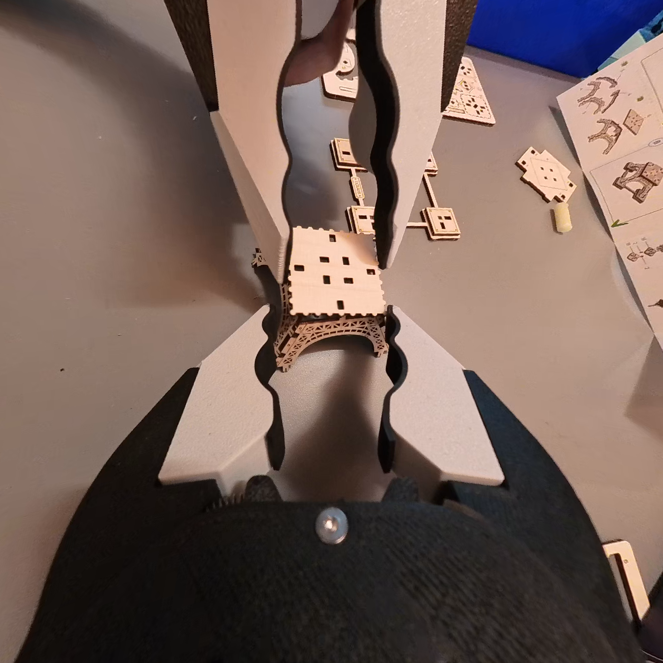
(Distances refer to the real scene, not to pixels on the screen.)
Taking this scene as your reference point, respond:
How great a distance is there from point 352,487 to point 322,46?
207 millimetres

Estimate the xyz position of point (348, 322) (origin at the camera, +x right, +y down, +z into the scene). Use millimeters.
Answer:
(8, -5, 134)

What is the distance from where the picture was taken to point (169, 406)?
77 mm

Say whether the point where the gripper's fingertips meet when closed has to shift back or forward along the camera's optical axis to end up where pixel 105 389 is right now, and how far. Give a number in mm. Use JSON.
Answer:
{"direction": "back", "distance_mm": 29}

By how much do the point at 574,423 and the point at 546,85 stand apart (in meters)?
0.370

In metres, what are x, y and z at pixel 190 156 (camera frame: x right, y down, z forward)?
(-0.087, -0.108, 0.172)

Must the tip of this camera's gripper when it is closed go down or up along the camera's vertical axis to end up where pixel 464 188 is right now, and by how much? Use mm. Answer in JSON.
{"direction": "up", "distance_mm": 102}

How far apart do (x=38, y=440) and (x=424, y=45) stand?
20.8cm

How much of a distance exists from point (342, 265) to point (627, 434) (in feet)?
0.739

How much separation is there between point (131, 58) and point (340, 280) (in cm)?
21.3

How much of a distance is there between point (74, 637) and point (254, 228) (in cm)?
11.3

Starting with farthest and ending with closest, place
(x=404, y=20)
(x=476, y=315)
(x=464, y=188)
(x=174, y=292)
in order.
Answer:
1. (x=464, y=188)
2. (x=476, y=315)
3. (x=174, y=292)
4. (x=404, y=20)

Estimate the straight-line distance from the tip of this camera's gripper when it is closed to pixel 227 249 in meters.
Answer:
0.068

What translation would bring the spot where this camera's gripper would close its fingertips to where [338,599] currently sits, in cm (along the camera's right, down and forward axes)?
(0.1, 5.4, -11.1)

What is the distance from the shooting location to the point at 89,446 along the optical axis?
0.117 metres

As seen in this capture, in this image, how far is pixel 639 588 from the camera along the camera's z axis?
0.500ft

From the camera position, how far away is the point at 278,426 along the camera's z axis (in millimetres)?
76

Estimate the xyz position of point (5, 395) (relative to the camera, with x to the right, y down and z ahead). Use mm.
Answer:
(-135, 26, 115)

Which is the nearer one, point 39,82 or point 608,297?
point 39,82

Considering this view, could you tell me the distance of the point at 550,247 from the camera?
0.751ft

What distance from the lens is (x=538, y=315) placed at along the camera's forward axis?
0.662 feet

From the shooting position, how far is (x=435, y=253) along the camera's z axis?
19.6cm

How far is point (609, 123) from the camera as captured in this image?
26.4 cm

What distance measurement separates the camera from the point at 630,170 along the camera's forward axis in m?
0.249

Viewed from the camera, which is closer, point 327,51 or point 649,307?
point 327,51

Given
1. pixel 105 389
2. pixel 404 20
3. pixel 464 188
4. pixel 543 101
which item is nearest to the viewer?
pixel 404 20

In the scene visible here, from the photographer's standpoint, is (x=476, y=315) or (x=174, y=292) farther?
(x=476, y=315)
